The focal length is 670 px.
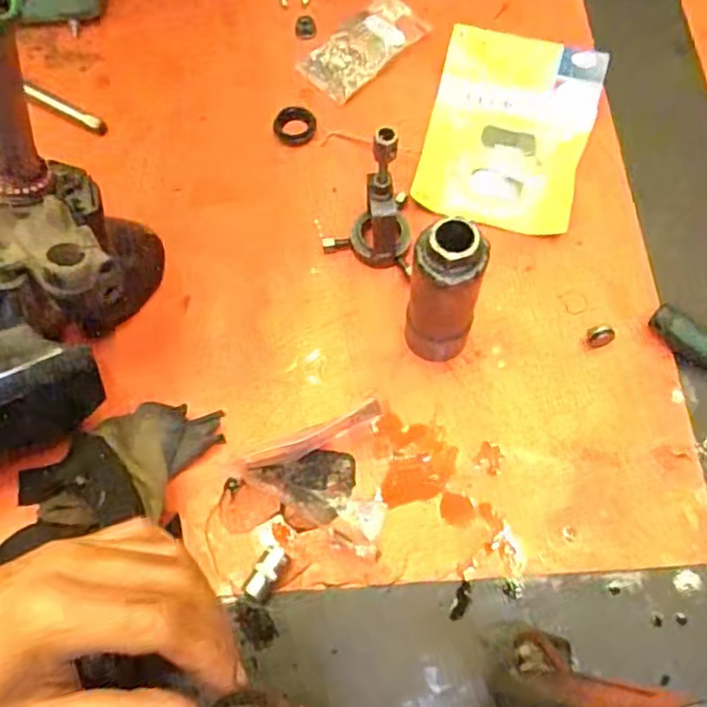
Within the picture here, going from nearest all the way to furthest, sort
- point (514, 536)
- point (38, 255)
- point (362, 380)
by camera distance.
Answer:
1. point (38, 255)
2. point (514, 536)
3. point (362, 380)

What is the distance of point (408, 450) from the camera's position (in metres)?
0.540

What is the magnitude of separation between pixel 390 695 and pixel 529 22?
0.708 m

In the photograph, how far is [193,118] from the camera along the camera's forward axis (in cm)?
68.0

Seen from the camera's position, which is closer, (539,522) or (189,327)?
(539,522)

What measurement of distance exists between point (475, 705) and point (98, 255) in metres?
0.417

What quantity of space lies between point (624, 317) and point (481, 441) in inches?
6.74

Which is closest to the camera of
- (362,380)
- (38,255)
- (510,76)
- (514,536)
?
(38,255)

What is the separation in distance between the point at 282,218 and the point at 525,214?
22.7 cm

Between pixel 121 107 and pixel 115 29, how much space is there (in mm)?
119

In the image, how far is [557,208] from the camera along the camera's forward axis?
2.053 ft

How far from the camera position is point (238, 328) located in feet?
1.942

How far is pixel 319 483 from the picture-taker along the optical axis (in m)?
0.538

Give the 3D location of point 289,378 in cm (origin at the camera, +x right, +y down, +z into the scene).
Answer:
(-5.5, 2.2, 56.8)

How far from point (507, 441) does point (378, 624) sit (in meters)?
0.175

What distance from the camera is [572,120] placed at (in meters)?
0.658

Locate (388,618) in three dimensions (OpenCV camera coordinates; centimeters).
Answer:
(2.6, 19.8, 48.9)

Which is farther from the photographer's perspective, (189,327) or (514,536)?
(189,327)

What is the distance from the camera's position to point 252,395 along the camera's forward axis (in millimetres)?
562

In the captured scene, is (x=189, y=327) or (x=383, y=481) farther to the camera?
(x=189, y=327)

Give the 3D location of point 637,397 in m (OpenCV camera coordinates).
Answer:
(0.235, 0.037, 0.553)

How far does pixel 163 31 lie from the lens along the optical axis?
0.741m

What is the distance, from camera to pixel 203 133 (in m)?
0.677
